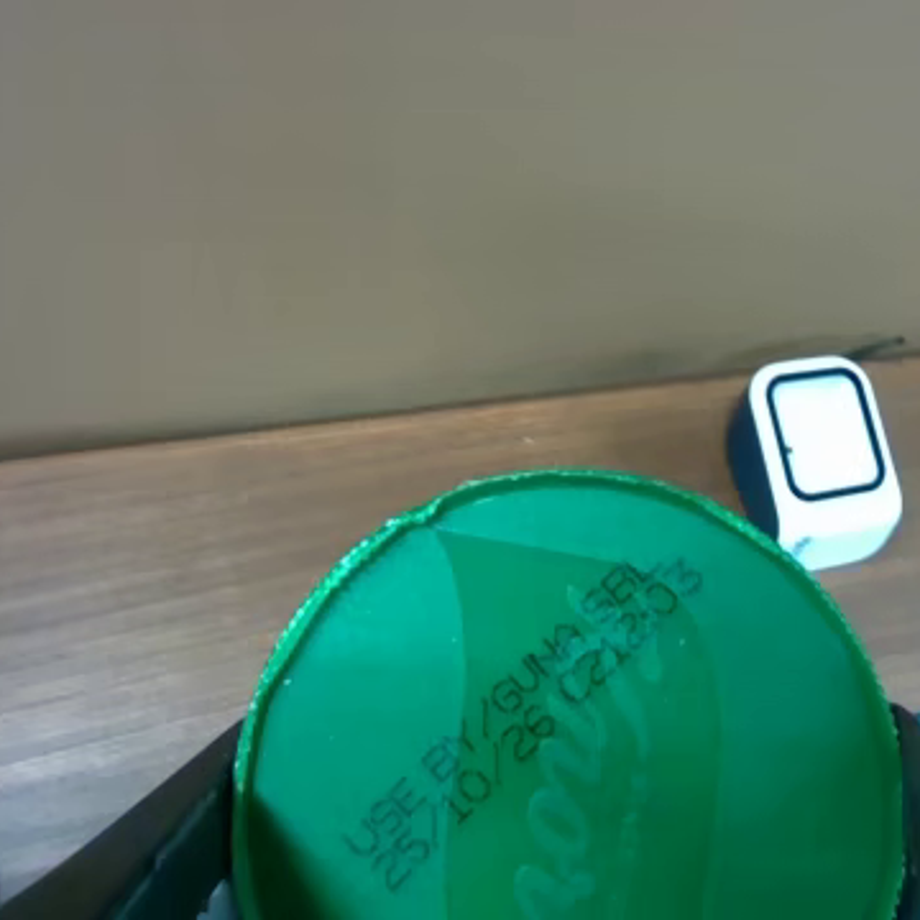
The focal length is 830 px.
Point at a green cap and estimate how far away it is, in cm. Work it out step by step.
Location: (571, 724)
Edges: (256, 695), (880, 695)
Size in pixels = 880 - 256 = 624 px
Real size: about 6.2 cm
Distance = focal length * real size / size in pixels = 830 * 6.2 / 624 = 8.2 cm
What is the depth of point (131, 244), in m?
0.426
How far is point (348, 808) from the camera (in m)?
0.080
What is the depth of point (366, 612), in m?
0.082
